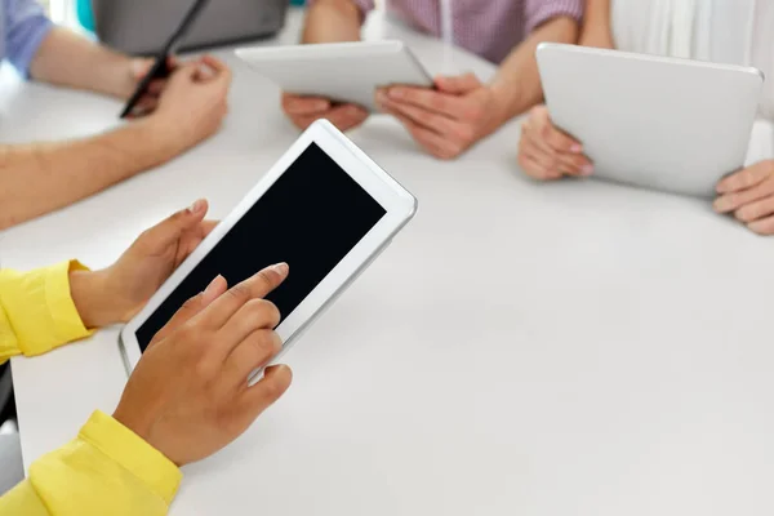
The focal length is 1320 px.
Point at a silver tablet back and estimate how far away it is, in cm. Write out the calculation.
Location: (653, 114)
Edges: (545, 85), (748, 139)
Apparent size = √((748 − 545)² + (139 − 85)²) = 210 px
Actual size ≈ 19.7 cm
Distance from the camera = focal length × actual size ÷ apparent size = 1320 × 19.7 ÷ 210 = 123.8 cm
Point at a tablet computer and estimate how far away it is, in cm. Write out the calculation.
Location: (294, 231)
Edges: (121, 345), (387, 174)
Apparent size = √((387 − 121)² + (345 − 174)²) = 316 px
Actual size ≈ 25.3 cm
Distance from the camera = focal length × actual size ÷ apparent size = 1320 × 25.3 ÷ 316 = 105.7 cm
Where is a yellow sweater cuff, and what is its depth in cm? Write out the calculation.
Location: (133, 454)
Edges: (88, 421), (177, 489)
Apparent size = √((177 − 88)² + (489 − 421)²) = 112 px
Actual size ≈ 8.2 cm
Distance from the camera = focal length × actual size ÷ apparent size = 1320 × 8.2 ÷ 112 = 96.6 cm
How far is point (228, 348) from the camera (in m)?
0.975
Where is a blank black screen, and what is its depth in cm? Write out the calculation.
Location: (284, 234)
Edges: (137, 334), (361, 187)
Apparent size = √((361 − 137)² + (334 − 187)²) = 268 px
Actual size ≈ 21.6 cm
Distance from the camera = focal length × actual size ÷ apparent size = 1320 × 21.6 ÷ 268 = 106.4 cm
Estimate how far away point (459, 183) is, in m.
1.358
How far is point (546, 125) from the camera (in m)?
1.324
